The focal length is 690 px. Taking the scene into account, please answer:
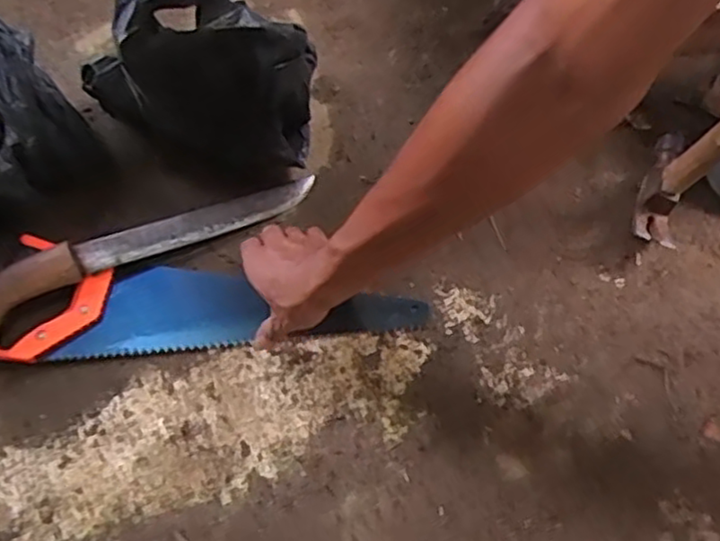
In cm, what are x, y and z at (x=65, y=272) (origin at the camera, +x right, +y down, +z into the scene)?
(-27.2, 0.2, 65.4)

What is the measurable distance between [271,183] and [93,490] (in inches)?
12.75

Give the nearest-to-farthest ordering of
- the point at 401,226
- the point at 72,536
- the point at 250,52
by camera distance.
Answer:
the point at 401,226 → the point at 250,52 → the point at 72,536

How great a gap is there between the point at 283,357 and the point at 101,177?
25.8 cm

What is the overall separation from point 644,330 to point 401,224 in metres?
0.320

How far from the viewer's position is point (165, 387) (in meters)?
0.643

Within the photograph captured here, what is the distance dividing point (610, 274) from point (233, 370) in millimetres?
368

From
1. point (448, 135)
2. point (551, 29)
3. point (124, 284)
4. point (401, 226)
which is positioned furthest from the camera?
point (124, 284)

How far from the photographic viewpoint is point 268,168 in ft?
2.223

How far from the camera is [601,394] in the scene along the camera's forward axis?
606 mm

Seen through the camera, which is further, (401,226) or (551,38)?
(401,226)

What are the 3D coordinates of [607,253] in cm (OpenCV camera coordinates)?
(24.3, -1.6, 66.3)

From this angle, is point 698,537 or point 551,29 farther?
point 698,537

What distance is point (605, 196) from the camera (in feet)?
2.231

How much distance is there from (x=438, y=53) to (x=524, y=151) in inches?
16.29

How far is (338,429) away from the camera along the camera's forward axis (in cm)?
61.6

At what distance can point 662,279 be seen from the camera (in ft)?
2.130

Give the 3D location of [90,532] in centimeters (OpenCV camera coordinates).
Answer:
(-22.8, 22.2, 60.4)

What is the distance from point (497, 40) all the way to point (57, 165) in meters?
0.481

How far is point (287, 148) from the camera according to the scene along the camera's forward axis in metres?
0.645

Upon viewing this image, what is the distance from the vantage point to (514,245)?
2.194 feet

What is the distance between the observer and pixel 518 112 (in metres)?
0.349

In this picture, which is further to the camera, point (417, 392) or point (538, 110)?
point (417, 392)
